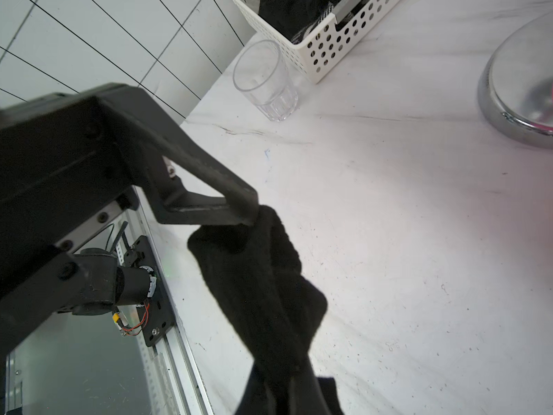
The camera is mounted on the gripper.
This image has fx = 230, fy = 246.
- viewer distance to the white basket at <321, 54>: 13.9 inches
- sensor-to-pixel <213, 165> distance: 3.7 inches
- the white basket at <321, 54> / the white marbled table at <425, 269> distance: 12.4 inches
- distant one of the white marbled table at <425, 269>, pixel <184, 375>: Pixel <184, 375>
- distance to pixel <200, 19> minus distance to pixel <449, 40>: 7.2 inches
- pixel <124, 343> to pixel <200, 19> straight line: 24.9 inches
